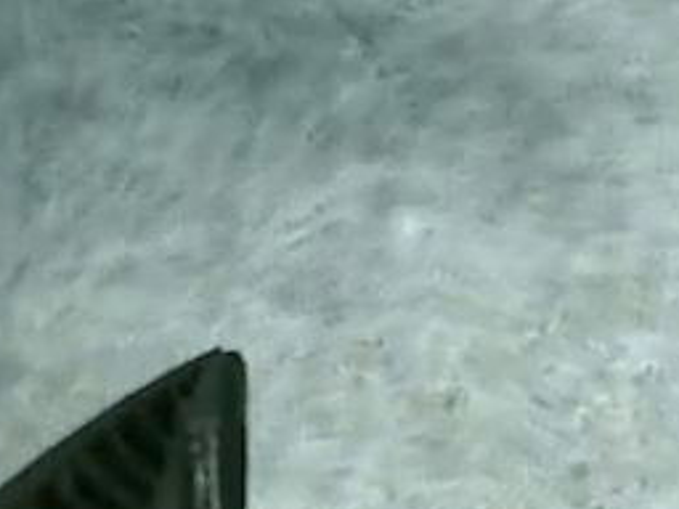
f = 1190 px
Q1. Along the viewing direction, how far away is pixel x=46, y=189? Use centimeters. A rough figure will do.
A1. 16

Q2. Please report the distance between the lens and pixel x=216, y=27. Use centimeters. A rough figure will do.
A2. 15

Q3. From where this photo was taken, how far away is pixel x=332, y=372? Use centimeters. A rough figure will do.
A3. 17

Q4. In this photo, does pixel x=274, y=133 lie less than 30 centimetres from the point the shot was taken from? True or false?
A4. true

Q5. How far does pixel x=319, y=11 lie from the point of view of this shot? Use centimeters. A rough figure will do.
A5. 15

